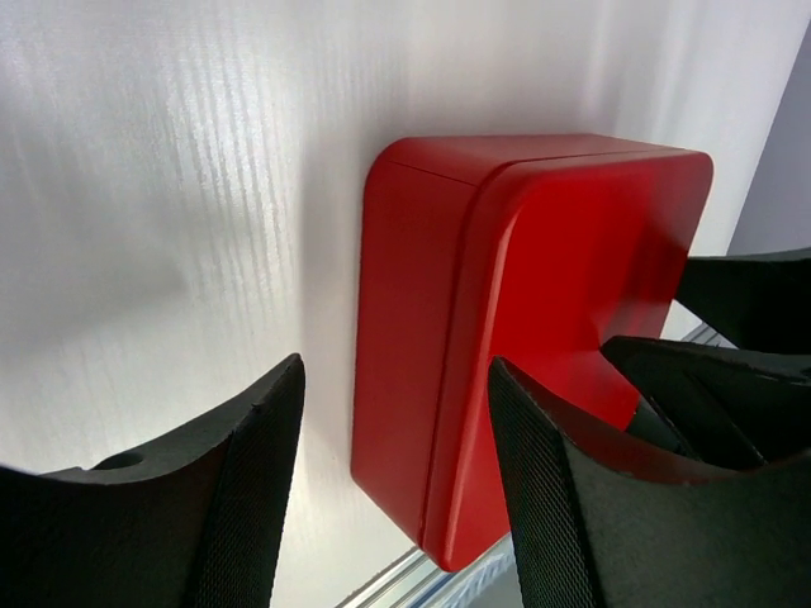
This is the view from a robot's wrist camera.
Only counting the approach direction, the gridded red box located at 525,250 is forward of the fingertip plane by 33 mm.
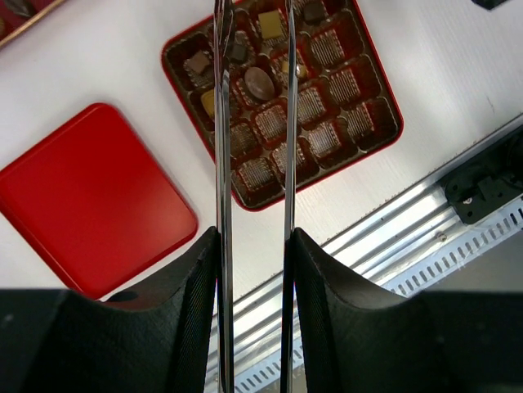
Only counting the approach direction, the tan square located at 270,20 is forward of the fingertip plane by 256 mm.
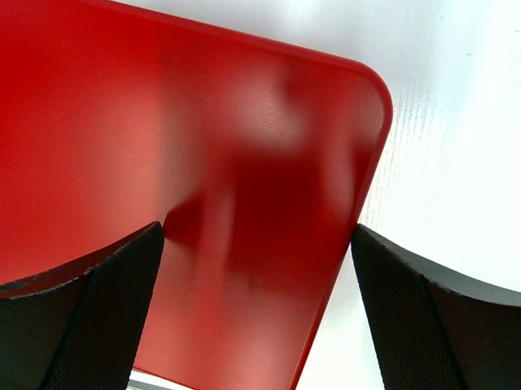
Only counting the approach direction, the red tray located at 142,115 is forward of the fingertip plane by 40 mm.
